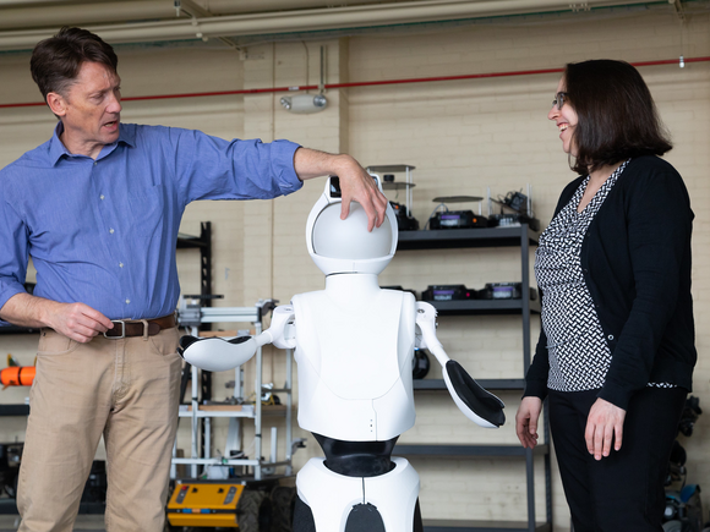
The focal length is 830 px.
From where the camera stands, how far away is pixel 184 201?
6.94 feet

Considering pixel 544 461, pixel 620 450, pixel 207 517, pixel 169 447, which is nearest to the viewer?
pixel 620 450

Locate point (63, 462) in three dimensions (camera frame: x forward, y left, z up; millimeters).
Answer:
(1824, 650, -439)

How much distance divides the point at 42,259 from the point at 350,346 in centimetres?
77

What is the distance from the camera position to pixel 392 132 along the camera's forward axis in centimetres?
567

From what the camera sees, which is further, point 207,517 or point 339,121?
point 339,121

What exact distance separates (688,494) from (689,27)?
2851 mm

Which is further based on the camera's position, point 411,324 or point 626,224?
point 411,324

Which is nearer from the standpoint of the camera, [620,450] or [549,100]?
[620,450]

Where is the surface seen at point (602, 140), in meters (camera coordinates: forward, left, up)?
(1.80, -0.53, 0.27)

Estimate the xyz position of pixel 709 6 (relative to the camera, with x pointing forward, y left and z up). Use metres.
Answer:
(5.05, -2.14, 1.56)

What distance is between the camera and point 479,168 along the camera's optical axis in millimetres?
5512

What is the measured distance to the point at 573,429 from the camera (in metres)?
1.79

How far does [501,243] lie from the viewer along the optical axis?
5304 mm

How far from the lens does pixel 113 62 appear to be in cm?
202

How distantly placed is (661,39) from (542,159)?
1044 mm

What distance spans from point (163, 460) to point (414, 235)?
10.4 ft

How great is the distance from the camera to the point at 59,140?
1984 millimetres

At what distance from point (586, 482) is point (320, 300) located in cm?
77

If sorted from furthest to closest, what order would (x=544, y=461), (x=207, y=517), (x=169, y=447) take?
1. (x=544, y=461)
2. (x=207, y=517)
3. (x=169, y=447)

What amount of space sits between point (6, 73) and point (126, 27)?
1649mm

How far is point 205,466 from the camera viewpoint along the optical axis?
5.18 m

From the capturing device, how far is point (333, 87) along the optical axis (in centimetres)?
554
